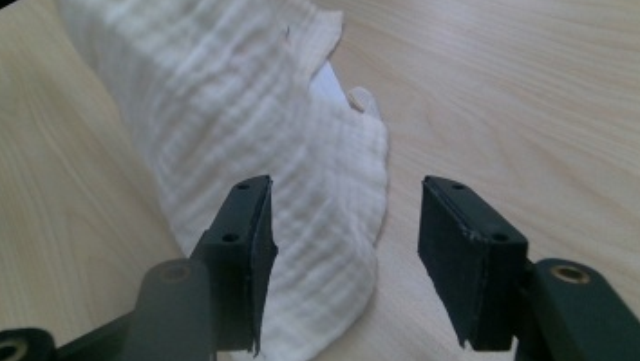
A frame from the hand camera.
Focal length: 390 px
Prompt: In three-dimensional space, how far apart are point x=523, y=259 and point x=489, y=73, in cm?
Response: 17.6 centimeters.

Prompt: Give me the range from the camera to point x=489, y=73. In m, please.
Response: 0.219 meters.

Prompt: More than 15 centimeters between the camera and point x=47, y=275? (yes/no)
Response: Yes.

